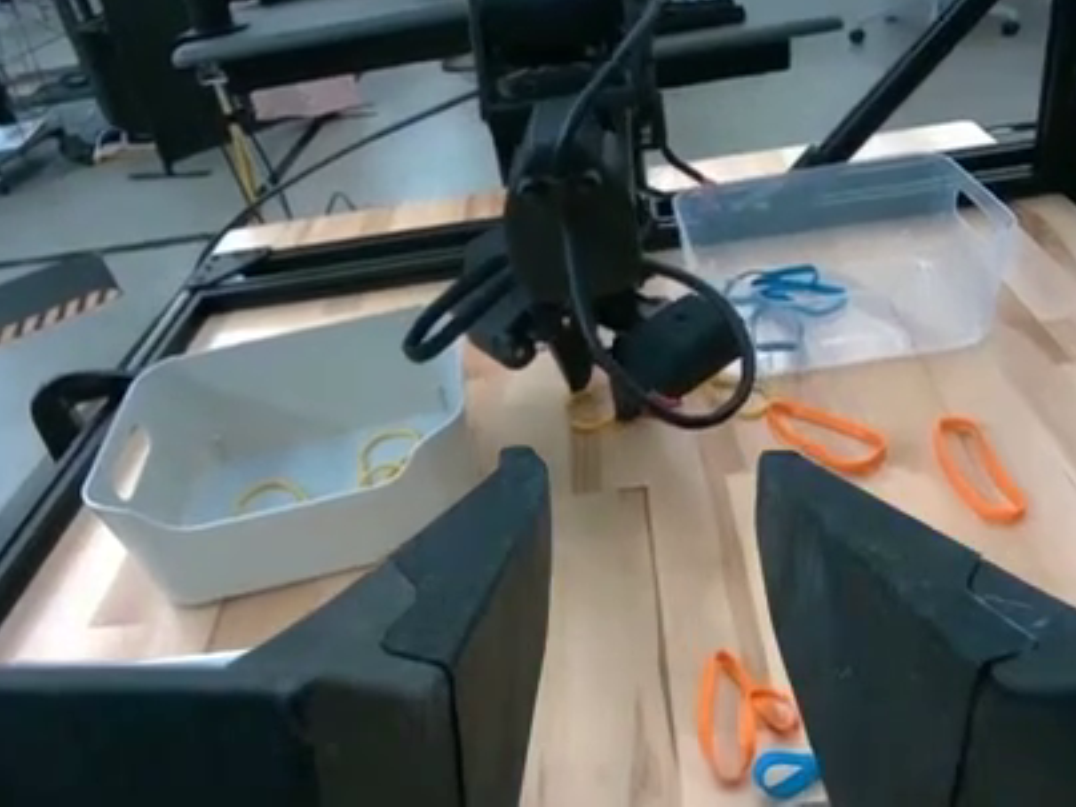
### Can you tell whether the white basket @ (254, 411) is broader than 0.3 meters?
No.

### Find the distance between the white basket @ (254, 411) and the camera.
Approx. 0.547 meters.

